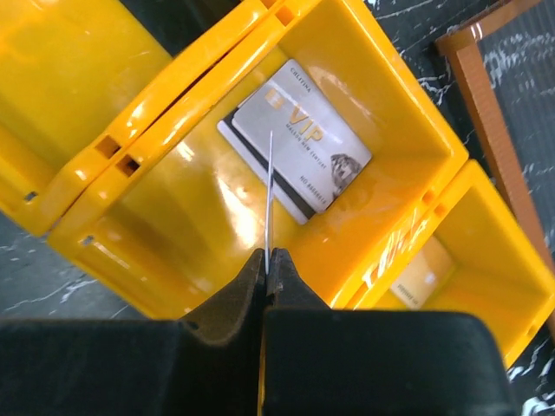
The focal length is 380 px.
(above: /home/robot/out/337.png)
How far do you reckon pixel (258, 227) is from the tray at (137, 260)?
0.081 meters
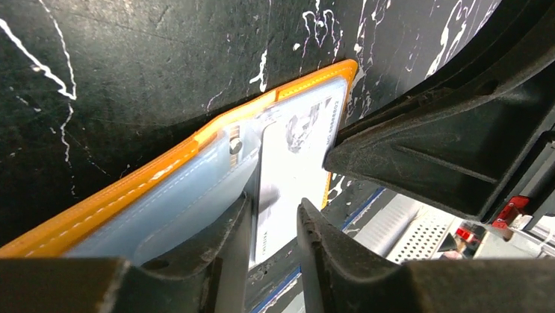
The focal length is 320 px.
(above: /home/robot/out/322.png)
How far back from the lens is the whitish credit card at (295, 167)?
0.158 meters
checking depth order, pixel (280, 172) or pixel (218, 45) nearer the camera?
pixel (218, 45)
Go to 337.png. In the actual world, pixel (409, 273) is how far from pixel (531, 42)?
0.207 meters
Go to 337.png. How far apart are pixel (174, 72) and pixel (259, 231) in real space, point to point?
0.121 meters
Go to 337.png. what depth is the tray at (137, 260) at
0.187 meters
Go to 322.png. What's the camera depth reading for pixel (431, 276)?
0.032 meters
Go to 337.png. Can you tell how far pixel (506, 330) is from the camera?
0.232 meters
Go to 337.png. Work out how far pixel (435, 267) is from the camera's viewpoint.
0.289 meters
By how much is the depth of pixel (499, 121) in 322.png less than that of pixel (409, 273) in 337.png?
0.142 meters
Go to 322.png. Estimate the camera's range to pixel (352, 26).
0.150 meters
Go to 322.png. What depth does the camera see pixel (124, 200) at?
0.091 meters
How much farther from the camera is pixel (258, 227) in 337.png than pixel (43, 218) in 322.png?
0.160 meters
